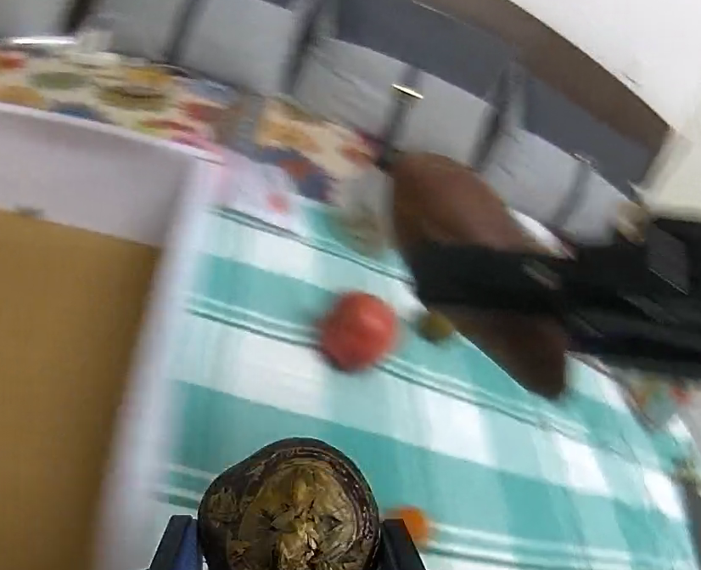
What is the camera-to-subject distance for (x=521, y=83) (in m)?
1.459

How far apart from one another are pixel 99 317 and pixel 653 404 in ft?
2.342

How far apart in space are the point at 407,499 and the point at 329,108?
1168 millimetres

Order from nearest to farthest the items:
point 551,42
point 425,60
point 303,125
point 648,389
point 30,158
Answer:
point 30,158, point 648,389, point 303,125, point 425,60, point 551,42

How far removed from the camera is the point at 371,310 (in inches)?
16.95

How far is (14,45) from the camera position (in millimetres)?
1006

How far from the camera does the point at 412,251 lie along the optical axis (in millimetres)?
156

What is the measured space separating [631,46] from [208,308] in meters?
1.855

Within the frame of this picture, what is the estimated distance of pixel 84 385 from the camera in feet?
1.006

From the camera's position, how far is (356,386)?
43.8 centimetres

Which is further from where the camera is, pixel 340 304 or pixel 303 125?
pixel 303 125

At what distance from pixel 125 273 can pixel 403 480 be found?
0.281 metres

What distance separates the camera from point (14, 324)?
315 millimetres

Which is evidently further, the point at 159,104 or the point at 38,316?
the point at 159,104

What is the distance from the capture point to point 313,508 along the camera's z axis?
10.2cm

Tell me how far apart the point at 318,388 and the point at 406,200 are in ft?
0.908

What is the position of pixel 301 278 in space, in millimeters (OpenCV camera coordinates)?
(-49, -7, 532)

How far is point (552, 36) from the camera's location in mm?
1478

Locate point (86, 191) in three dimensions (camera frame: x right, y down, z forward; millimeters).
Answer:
(-226, -92, 417)

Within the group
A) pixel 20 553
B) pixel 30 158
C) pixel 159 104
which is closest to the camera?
pixel 20 553

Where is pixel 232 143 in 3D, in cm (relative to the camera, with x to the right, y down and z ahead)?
(-21.3, -27.3, 95.7)

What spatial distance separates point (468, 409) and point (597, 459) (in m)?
0.196

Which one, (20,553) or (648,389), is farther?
(648,389)
